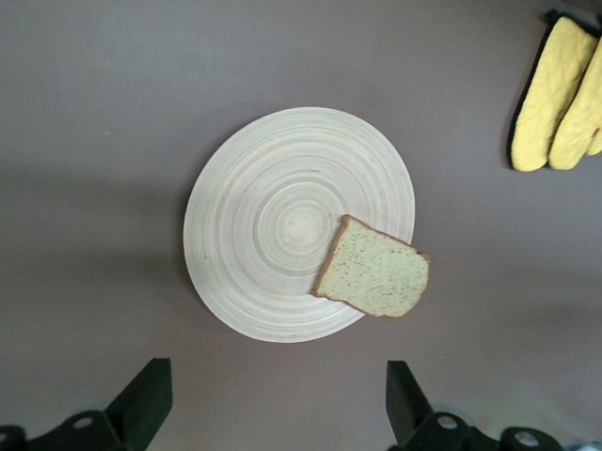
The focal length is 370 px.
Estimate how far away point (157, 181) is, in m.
0.404
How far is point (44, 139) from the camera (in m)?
0.354
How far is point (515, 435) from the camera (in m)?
0.097
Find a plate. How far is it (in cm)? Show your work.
Pixel: (270, 197)
Edges: (228, 325), (361, 119)
Apparent span = sqrt((361 - 228)^2 + (325 - 119)^2) = 245 px
True span ≈ 29.4 cm
Distance = focal length * true span / apparent span = 370 * 29.4 / 245 = 44.4 cm
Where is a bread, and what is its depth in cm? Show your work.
Pixel: (372, 272)
Edges: (329, 254), (421, 292)
Apparent span = sqrt((421 - 329)^2 + (292 - 254)^2) = 100 px
True span ≈ 14.0 cm
Distance = focal length * true span / apparent span = 370 * 14.0 / 100 = 51.8 cm
